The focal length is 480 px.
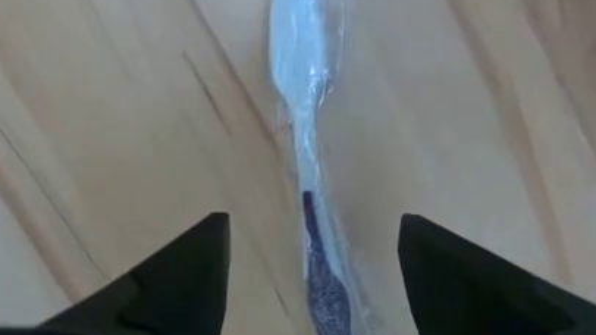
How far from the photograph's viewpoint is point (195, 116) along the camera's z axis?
0.417ft

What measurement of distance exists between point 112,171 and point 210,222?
0.044 m

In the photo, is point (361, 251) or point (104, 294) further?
point (361, 251)

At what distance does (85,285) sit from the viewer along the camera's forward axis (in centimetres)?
13.0

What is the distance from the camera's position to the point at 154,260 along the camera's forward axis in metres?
0.078

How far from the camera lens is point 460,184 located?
139 millimetres

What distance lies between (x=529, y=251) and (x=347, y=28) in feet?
0.277

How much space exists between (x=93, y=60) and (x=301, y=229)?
0.239 ft

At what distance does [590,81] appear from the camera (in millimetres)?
139

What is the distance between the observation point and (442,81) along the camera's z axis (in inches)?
5.27

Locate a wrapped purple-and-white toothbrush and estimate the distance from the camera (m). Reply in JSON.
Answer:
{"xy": [311, 179], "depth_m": 0.134}

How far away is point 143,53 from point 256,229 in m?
0.057

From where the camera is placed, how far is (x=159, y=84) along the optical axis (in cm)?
12.5

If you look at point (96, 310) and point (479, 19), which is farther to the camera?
point (479, 19)

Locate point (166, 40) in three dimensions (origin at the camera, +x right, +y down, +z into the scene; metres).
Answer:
(-0.035, -0.034, 0.123)

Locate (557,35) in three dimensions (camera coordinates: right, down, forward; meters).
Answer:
(0.073, -0.037, 0.136)

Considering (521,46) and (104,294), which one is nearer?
(104,294)

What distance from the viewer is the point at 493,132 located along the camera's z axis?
13.8 centimetres
